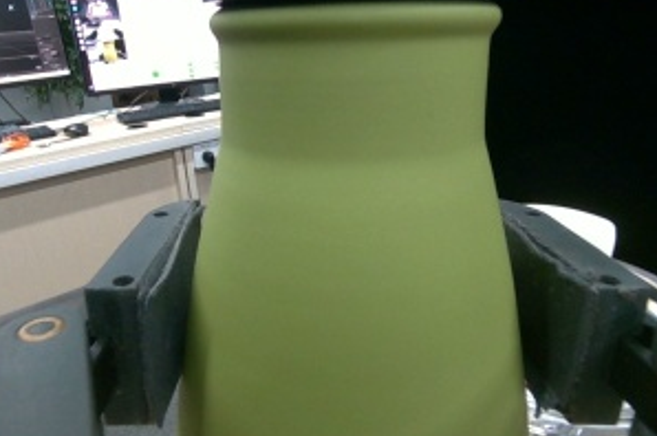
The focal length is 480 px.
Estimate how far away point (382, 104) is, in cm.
6.4
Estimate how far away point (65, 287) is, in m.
1.403
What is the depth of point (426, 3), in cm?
6.2
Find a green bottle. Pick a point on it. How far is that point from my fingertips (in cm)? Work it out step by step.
Where the fingertips would meet: at (342, 228), depth ≈ 11.4 cm
Green bottle: at (351, 355), depth ≈ 6.9 cm
Forward = object depth − fingertip depth = 6.9 − 11.4 = -4.5 cm
Right of the fingertips ≈ -0.2 cm
Down from the fingertips ≈ 1.5 cm
Straight-line distance = √(forward² + right² + down²) = √((-4.5)² + (-0.2)² + 1.5²) = 4.7 cm
